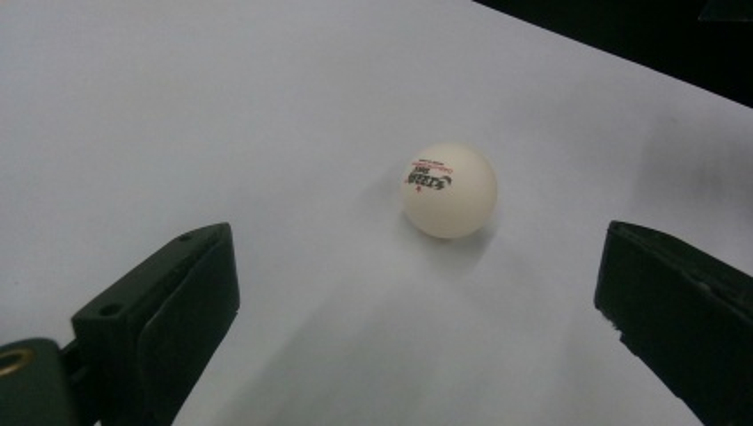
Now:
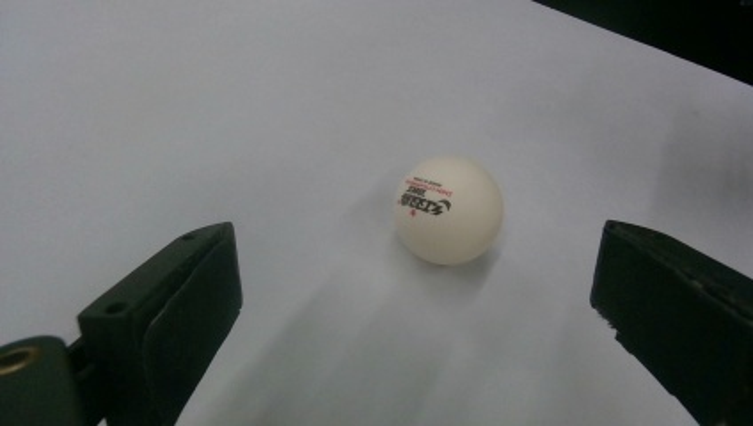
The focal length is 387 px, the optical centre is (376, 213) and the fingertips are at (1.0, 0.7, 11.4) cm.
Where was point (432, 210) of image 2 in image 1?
[435, 185]
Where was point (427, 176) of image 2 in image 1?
[430, 157]
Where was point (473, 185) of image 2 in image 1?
[470, 165]
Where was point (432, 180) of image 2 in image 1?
[435, 160]
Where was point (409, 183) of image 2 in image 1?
[415, 165]
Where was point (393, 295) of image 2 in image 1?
[401, 274]
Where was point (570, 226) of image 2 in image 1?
[559, 212]
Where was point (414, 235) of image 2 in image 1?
[420, 209]
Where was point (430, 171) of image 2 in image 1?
[433, 153]
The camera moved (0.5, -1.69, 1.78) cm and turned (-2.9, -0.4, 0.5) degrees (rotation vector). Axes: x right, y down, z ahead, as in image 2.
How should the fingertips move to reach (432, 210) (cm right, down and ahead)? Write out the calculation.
Match in image 1: (435, 185)
Lens distortion: small
Corrected for the turn = (435, 185) rotated by (2.9, 0.4, -0.5) degrees = (438, 165)
Disparity in y = 165 - 210 = -45 px
Pixels from centre = 165 - 213 = -48 px
Depth = (focal length * move down - pixels from centre * move ahead) / disparity = (387 * (-1.69) - (-48) * 1.78) / (-45) = (-654.03 - (-85.44)) / (-45) = -568.59 / (-45) = 12.6 cm
Right of the camera = (x - centre x) * depth / focal length = (432 - 376) * 12.6 / 387 = 1.8 cm
Down from the camera = (y - centre y) * depth / focal length = (210 - 213) * 12.6 / 387 = -0.1 cm
From the fingertips = (right, down, depth) - fingertips = (1.8, -0.1, 12.6) - (1.0, 0.7, 11.4) = (0.8, -0.8, 1.2) cm
Would the fingertips close on that exact spot? maybe
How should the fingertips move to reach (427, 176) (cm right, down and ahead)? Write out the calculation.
Match in image 1: (430, 157)
Lens distortion: small
Corrected for the turn = (430, 157) rotated by (2.9, 0.4, -0.5) degrees = (433, 136)
Disparity in y = 136 - 176 = -40 px
Pixels from centre = 136 - 213 = -77 px
Depth = (focal length * move down - pixels from centre * move ahead) / disparity = (387 * (-1.69) - (-77) * 1.78) / (-40) = (-654.03 - (-137.06)) / (-40) = -516.97 / (-40) = 12.9 cm
Right of the camera = (x - centre x) * depth / focal length = (427 - 376) * 12.9 / 387 = 1.7 cm
Down from the camera = (y - centre y) * depth / focal length = (176 - 213) * 12.9 / 387 = -1.2 cm
From the fingertips = (right, down, depth) - fingertips = (1.7, -1.2, 12.9) - (1.0, 0.7, 11.4) = (0.7, -1.9, 1.5) cm
Would the fingertips close on that exact spot? no
